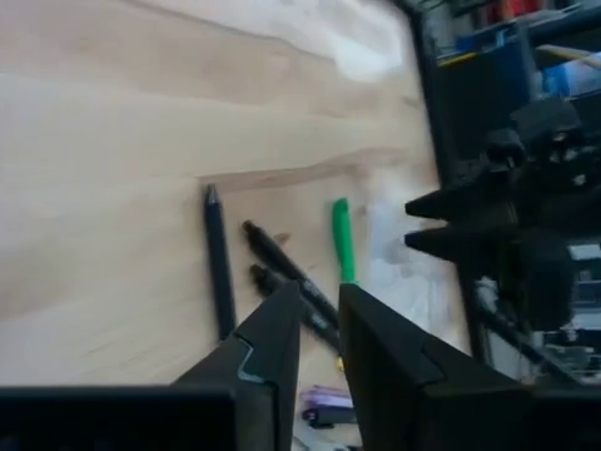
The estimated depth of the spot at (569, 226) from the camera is 28.6 centimetres.
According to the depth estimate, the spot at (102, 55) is 18.4 centimetres from the camera.
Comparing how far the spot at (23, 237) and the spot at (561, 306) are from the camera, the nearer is the spot at (23, 237).
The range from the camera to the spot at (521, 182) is 30.6 centimetres.
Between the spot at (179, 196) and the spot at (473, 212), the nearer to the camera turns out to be the spot at (179, 196).
